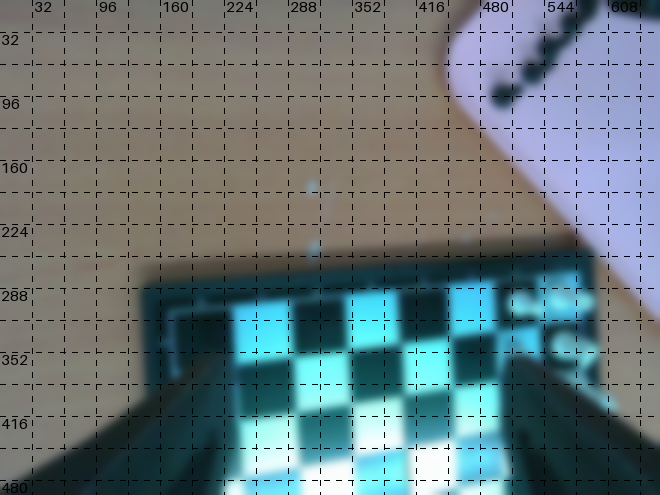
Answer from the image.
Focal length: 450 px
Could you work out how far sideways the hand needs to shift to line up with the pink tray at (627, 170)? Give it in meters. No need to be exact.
right: 0.19 m
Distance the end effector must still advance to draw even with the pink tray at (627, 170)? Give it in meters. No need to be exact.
0.24 m
